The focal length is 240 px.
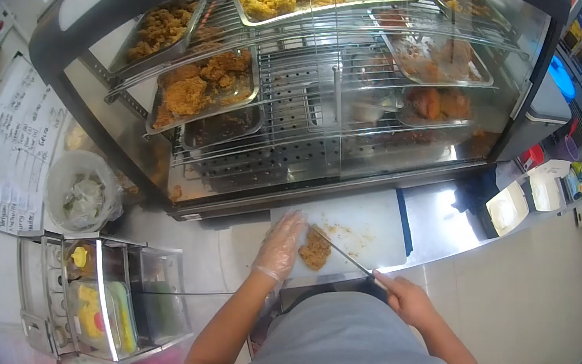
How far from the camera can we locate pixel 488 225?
0.525 metres

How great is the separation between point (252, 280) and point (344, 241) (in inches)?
10.50

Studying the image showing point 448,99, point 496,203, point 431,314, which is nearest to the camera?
point 431,314

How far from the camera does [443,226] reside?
1.930ft

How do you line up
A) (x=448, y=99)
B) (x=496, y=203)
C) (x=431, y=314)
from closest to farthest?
(x=431, y=314) → (x=448, y=99) → (x=496, y=203)

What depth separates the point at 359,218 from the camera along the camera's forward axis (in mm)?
621

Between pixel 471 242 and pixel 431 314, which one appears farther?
pixel 471 242

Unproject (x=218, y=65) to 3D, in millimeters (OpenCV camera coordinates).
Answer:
(-154, -243, 448)

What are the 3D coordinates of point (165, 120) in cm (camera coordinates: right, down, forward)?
(-26.6, -13.0, 44.8)

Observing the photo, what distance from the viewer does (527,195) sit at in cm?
50.6

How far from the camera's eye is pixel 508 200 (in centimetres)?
52.4

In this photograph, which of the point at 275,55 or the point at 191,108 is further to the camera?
the point at 275,55

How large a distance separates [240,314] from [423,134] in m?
0.591

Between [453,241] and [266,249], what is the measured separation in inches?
20.74

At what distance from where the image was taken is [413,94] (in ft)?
1.700

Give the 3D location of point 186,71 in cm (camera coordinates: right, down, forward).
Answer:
(-23.2, -24.3, 45.3)

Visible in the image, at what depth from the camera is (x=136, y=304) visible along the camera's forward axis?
62.3cm

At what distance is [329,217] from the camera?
629 millimetres

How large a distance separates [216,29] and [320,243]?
1.765 ft

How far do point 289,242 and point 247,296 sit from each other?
0.146 meters

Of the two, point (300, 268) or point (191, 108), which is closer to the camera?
point (191, 108)

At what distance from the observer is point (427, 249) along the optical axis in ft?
1.901

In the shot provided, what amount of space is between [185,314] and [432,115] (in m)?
1.089
